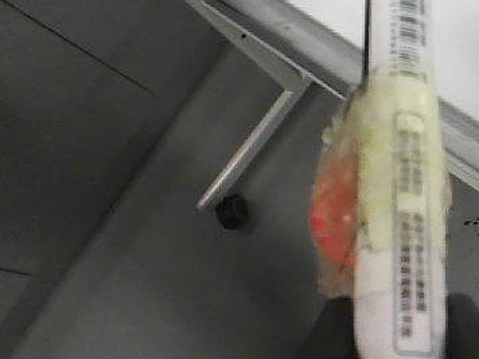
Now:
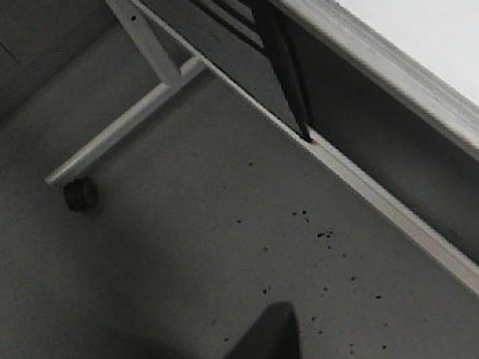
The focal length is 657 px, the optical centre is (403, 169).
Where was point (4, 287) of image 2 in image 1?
[182, 309]
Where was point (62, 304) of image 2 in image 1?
[234, 321]
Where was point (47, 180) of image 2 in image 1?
[198, 205]
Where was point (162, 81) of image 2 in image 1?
[285, 88]
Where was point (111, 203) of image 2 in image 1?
[260, 217]
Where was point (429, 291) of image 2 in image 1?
out of view
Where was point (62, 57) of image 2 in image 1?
[191, 80]
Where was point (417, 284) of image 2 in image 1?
out of view
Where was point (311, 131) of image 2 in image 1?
hidden
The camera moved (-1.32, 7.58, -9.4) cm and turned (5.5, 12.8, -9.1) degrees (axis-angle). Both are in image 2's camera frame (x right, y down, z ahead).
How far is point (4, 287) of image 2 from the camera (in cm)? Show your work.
In image 1: (182, 309)
Lens distortion: too large to triangulate
Depth ≈ 117.5 cm
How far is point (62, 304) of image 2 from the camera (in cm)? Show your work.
In image 1: (234, 321)
Lens distortion: small
Without the rotation = (234, 321) rotated by (-5.5, -12.8, 9.1) degrees = (27, 362)
Shift in y = 362 − 304 = 58 px
Pixels from centre = 362 − 169 = 193 px
Depth = (focal length × move down − pixels from centre × move ahead) ÷ shift = (657 × 7.58 − 193 × (-9.4)) ÷ 58 = (4980.06 − (-1814.2)) ÷ 58 = 6794.26 ÷ 58 = 117.1 cm
